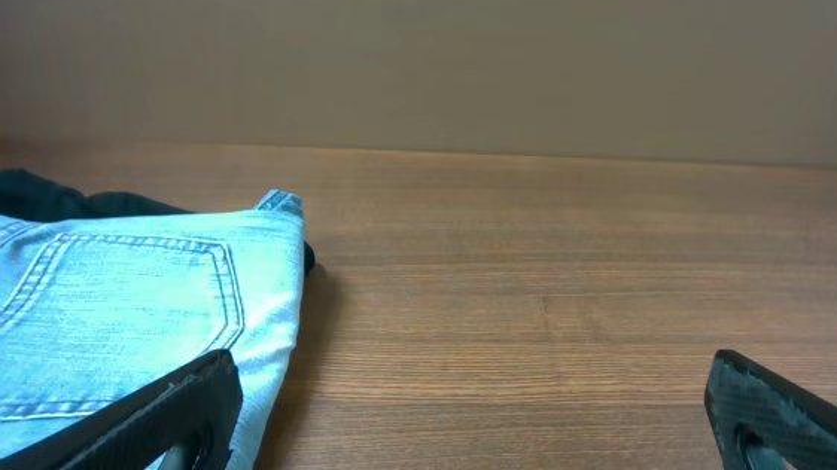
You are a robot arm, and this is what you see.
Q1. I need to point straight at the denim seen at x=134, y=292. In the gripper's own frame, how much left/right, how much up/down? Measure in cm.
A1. Shift 19.8 cm left and 9.6 cm down.

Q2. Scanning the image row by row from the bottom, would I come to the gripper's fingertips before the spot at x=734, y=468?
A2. No.

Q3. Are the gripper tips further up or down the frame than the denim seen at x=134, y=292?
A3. The gripper tips are further down in the frame.

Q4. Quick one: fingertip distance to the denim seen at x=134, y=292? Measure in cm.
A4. 27.0 cm from the fingertips.

